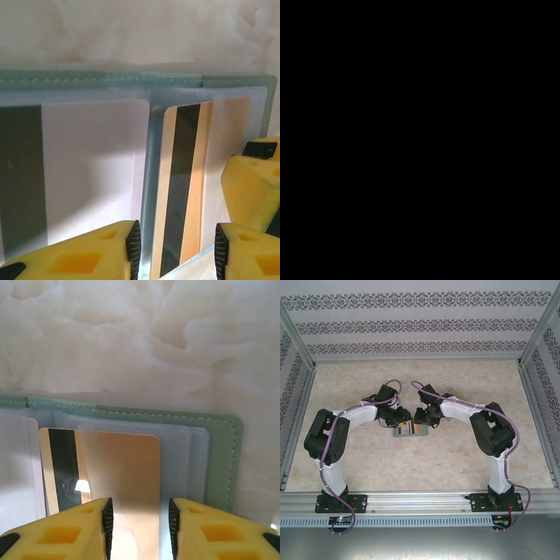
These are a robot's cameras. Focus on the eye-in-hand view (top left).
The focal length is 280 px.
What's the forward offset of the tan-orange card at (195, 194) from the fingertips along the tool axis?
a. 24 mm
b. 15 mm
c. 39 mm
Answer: c.
